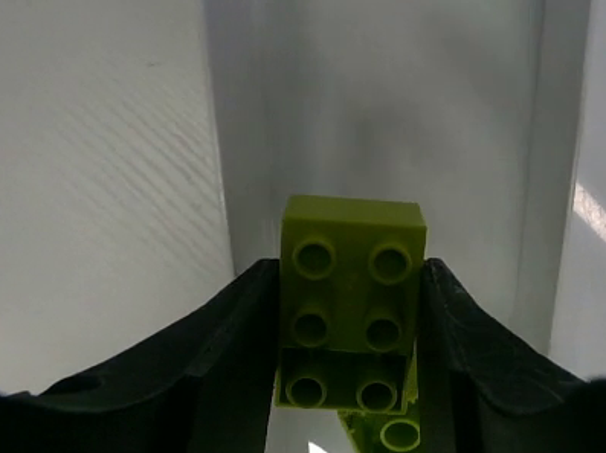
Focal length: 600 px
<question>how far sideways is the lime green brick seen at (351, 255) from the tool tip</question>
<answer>right 0.3 cm</answer>
